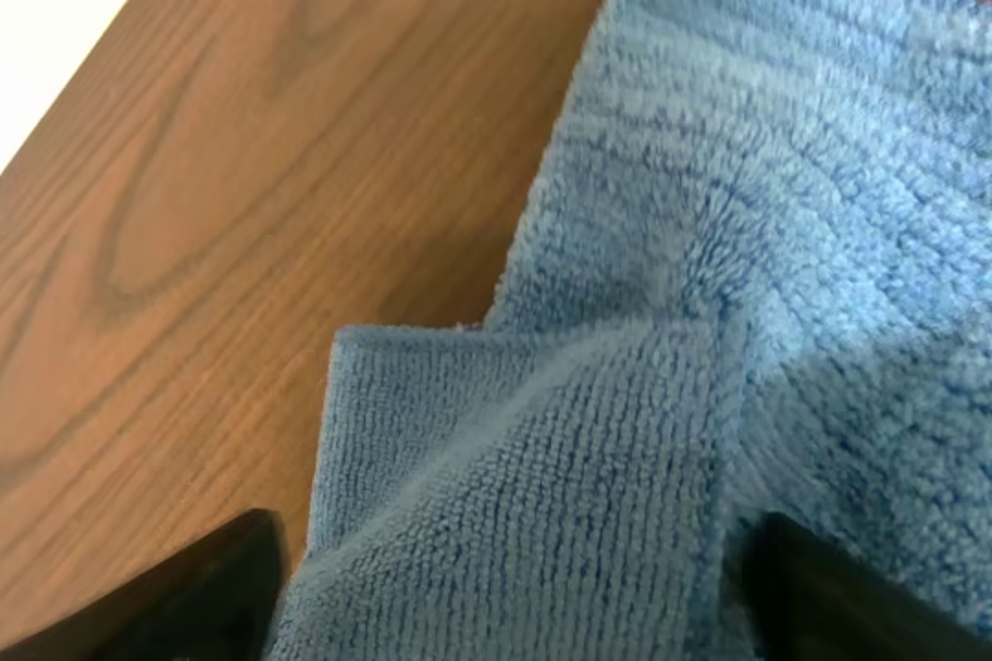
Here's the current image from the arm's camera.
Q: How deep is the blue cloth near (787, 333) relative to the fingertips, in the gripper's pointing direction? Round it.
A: 2 cm ahead.
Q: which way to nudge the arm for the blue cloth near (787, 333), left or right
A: Right, no doubt.
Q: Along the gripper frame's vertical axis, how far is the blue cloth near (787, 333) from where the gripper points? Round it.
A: Go 3 cm up.
